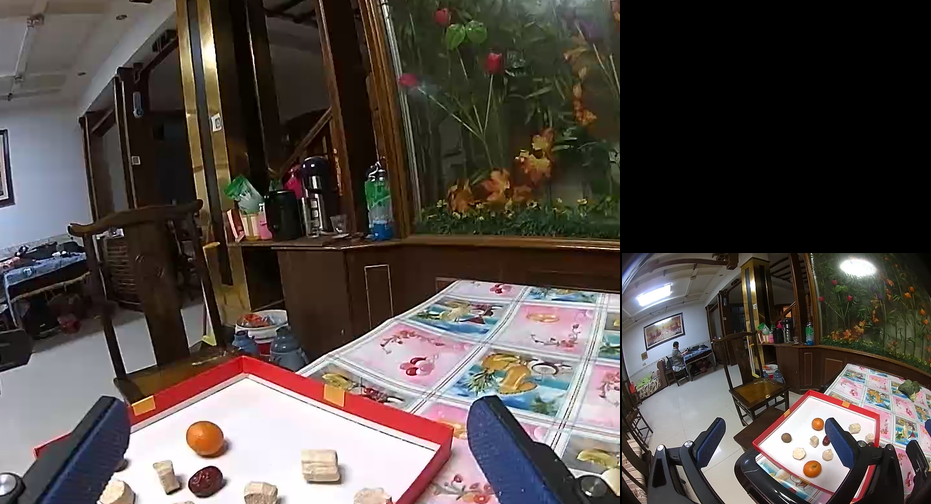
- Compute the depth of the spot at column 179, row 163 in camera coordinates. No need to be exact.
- It's roughly 4.4 m from the lens.
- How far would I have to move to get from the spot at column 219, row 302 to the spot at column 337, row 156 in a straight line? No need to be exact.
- It comes to 1.2 m.
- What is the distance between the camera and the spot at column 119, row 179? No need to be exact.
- Looks like 4.3 m.
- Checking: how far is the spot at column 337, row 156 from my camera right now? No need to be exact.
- That's 1.7 m.
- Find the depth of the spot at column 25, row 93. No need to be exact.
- 3.7 m from the camera.
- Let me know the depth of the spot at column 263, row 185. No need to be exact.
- 2.3 m.
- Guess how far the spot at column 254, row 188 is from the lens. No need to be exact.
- It's roughly 2.3 m from the lens.
